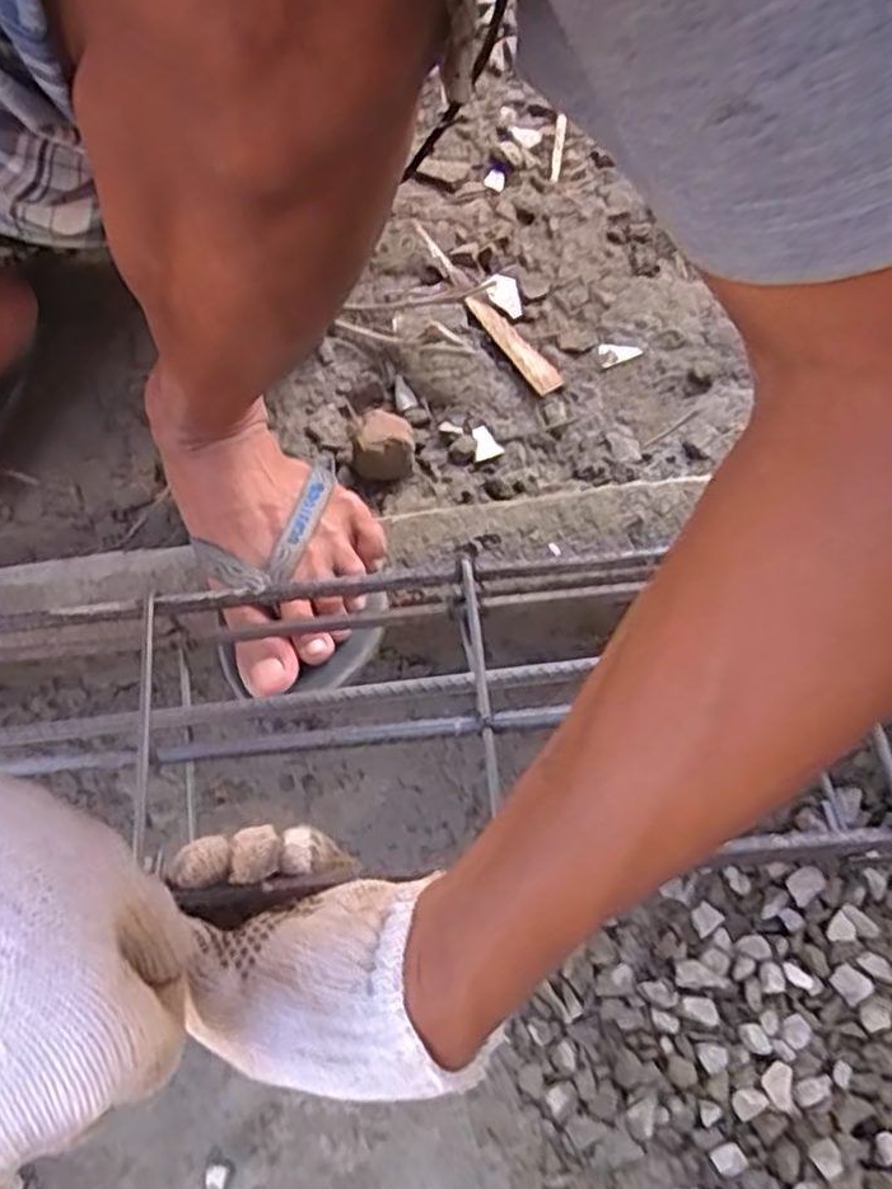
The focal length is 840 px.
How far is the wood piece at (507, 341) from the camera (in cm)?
72.3
